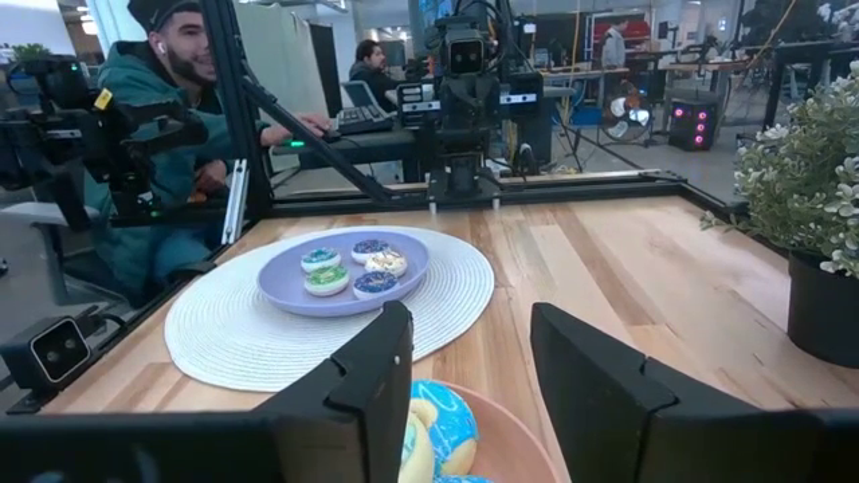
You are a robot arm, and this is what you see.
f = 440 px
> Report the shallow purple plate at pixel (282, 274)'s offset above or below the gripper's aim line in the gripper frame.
It's 15.7 cm down in the gripper's frame.
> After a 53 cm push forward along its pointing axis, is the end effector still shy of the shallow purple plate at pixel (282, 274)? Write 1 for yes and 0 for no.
0
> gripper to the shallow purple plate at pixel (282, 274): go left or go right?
I'm going with left.
